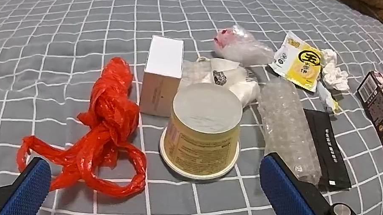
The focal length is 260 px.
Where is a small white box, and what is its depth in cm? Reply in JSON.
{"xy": [163, 76], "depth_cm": 27.2}
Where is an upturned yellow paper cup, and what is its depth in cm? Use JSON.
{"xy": [204, 135], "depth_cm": 21.3}
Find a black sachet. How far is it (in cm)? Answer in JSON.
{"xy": [327, 150], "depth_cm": 25.5}
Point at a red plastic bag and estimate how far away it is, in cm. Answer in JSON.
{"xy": [111, 133], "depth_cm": 24.7}
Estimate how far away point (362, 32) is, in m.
0.50
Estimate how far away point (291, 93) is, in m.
0.28
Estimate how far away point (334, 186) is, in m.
0.22
